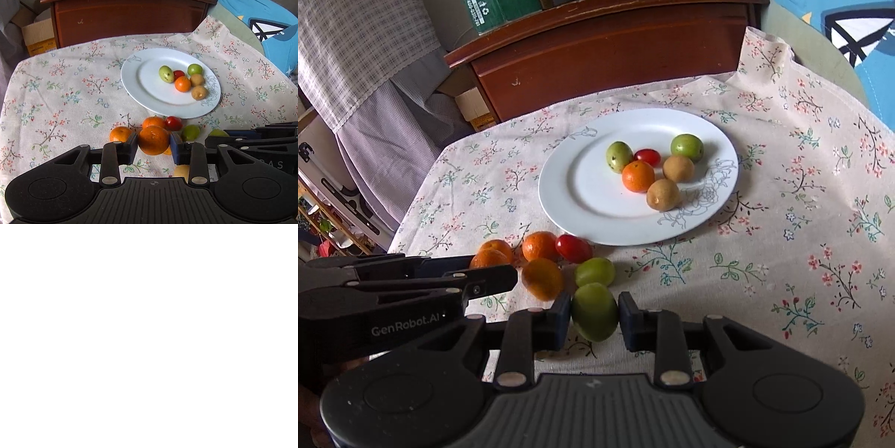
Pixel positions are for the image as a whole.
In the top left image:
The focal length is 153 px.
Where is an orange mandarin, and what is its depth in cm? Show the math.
Location: (153, 138)
Edge pixels: (153, 155), (154, 125)
Apparent size = √((154 - 153)² + (155 - 125)²) = 30 px
Physical size ≈ 3.0 cm
Depth = focal length × physical size / apparent size = 153 × 3.0 / 30 = 15.3 cm
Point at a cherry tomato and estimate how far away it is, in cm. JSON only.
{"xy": [172, 123], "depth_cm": 21.7}
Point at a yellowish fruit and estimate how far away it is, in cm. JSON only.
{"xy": [181, 170], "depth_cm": 16.9}
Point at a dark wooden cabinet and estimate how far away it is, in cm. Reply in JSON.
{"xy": [130, 12], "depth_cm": 34.7}
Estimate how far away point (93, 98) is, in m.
0.251
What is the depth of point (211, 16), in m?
0.385
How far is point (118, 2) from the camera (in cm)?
31.3
